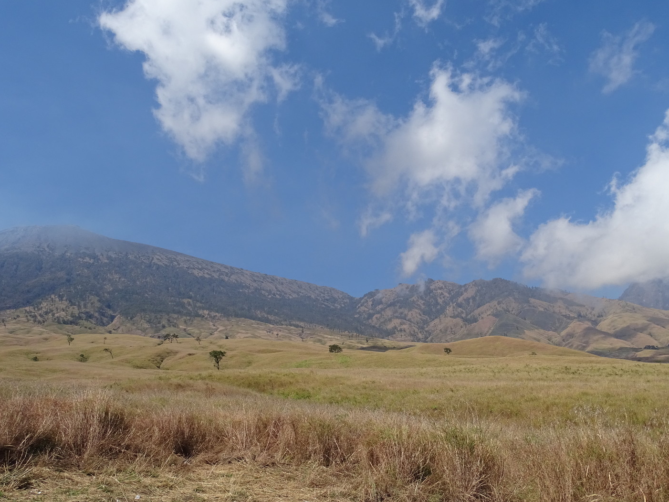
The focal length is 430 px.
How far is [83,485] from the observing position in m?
6.92

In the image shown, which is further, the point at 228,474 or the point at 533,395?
the point at 533,395

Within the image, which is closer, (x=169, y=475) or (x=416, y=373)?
(x=169, y=475)

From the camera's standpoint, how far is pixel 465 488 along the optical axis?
24.9 feet

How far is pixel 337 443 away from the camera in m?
9.73

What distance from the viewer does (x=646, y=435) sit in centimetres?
816

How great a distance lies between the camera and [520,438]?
9781mm

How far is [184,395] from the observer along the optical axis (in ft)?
62.4

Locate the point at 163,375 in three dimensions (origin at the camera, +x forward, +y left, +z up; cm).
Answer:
(4712, 1932, -1425)

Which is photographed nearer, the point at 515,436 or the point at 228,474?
the point at 228,474

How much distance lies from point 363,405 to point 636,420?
13346 mm

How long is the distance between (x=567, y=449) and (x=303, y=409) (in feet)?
24.0

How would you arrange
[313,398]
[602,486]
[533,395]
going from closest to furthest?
[602,486], [533,395], [313,398]

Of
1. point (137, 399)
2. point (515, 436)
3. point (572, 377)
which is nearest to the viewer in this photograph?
point (515, 436)

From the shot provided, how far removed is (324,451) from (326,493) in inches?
82.5

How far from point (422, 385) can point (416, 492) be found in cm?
2750

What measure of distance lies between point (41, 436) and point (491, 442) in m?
9.08

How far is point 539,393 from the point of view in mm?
25875

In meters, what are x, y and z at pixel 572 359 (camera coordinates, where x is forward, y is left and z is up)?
(63.82, -35.54, -16.52)

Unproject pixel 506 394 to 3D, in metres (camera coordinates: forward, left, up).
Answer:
(27.05, -10.92, -9.26)

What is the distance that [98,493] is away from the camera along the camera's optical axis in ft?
21.8

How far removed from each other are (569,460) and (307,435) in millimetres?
5499

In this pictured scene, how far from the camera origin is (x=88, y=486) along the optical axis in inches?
271
